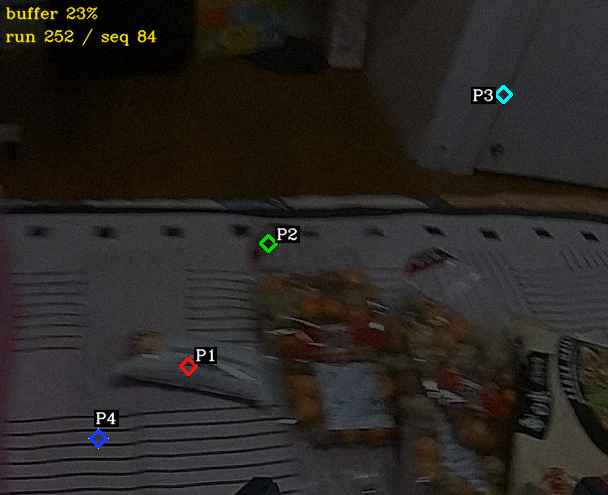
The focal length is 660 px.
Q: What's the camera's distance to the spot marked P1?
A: 39.1 cm
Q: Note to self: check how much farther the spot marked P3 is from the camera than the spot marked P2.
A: 90.7 cm
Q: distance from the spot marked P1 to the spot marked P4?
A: 7.1 cm
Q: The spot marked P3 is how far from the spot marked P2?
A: 107.0 cm
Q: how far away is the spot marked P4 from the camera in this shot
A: 36.9 cm
